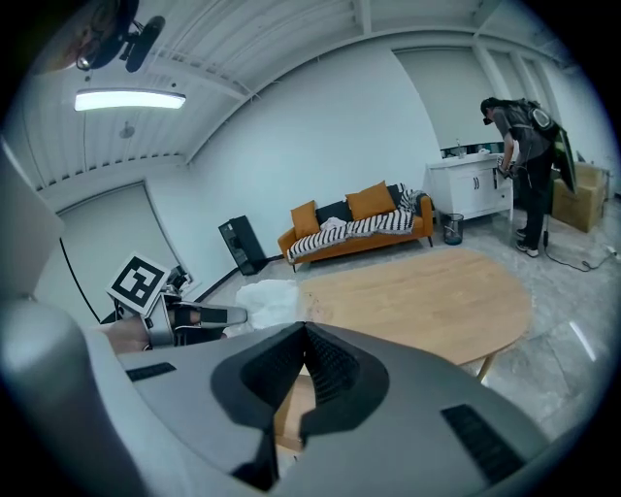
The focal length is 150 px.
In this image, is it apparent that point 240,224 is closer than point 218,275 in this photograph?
Yes

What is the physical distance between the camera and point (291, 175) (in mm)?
1996

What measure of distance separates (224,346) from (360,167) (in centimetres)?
210.3

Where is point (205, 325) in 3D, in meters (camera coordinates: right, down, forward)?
(-0.133, 0.098, 0.160)

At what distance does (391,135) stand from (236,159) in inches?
92.90

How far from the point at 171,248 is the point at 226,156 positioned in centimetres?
197.9

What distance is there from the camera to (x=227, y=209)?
8.561 ft

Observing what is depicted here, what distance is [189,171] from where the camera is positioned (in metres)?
2.406

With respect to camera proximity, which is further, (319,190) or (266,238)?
(266,238)

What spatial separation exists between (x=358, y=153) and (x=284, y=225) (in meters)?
1.525

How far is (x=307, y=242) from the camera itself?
1768 millimetres

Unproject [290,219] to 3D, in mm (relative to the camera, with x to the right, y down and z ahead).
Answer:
(-245, -511, 2318)

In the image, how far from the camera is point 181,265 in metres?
2.283

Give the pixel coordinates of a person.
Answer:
(524, 164)

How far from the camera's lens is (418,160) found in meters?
1.382

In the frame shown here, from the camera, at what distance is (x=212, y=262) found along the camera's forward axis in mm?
2704

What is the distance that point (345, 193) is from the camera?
1.880 meters

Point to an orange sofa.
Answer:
(363, 247)

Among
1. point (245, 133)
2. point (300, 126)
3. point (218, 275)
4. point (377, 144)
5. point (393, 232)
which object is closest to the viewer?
point (393, 232)
